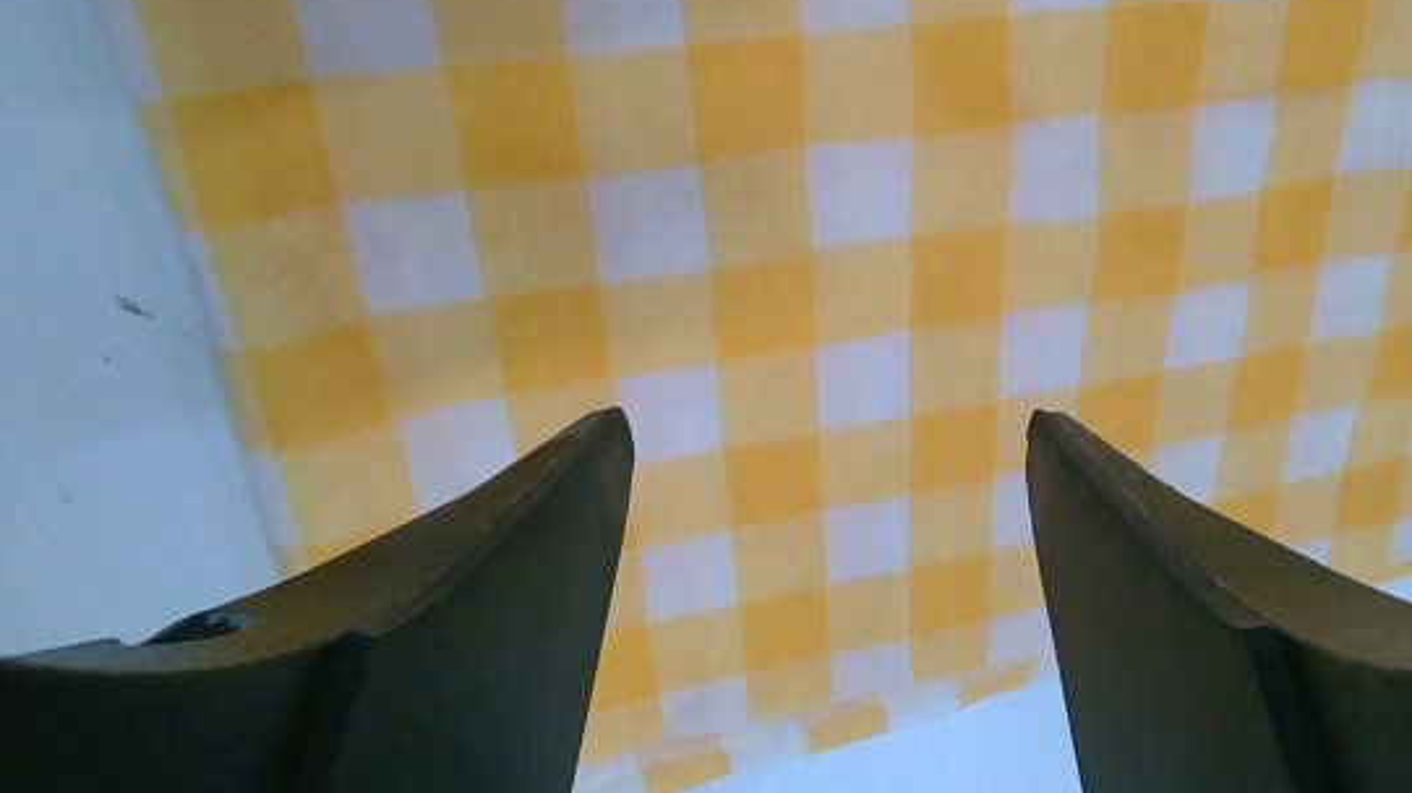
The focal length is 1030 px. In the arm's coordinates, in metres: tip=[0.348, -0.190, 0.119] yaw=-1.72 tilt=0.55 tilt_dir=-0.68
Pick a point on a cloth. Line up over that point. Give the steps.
Cloth: pixel (826, 71)
Where the gripper would land: (703, 220)
Offset right in the picture: about 0.028 m
Offset up in the picture: about 0.033 m
Picture right, in the arm's axes = (cos(yaw), sin(yaw)) = (cos(-1.72), sin(-1.72)) = (-0.149, -0.989)
Picture up, in the arm's axes = (-sin(yaw), cos(yaw)) = (0.989, -0.149)
Move = offset right * picture right + offset up * picture up = 0.028 * (-0.149, -0.989) + 0.033 * (0.989, -0.149) = (0.028, -0.033) m
Target = tip + move = (0.348, -0.190) + (0.028, -0.033) = (0.376, -0.223) m
Length of the move = sqrt(0.028^2 + (-0.033)^2) = 0.043 m
Lined up before moving (within 0.02 m)? 0.043 >= 0.02, so no
